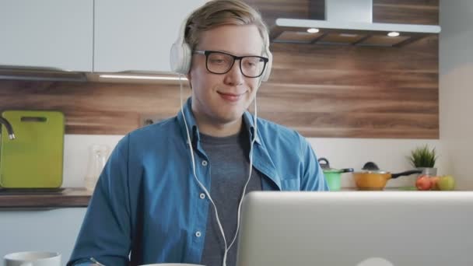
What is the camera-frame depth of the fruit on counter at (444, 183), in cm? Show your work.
Opposite edges: (436, 183), (455, 183)
Actual size parallel to the image plane ≈ 10.0 cm
Apparent size = 455 − 436 = 19 px
Focal length ≈ 610 px
Distance = focal length × actual size ÷ apparent size = 610 × 10.0 ÷ 19 = 321.1 cm
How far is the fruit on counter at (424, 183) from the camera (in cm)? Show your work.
Opposite edges: (415, 184), (432, 184)
Actual size parallel to the image plane ≈ 9.2 cm
Apparent size = 432 − 415 = 17 px
Distance = focal length × actual size ÷ apparent size = 610 × 9.2 ÷ 17 = 330.1 cm
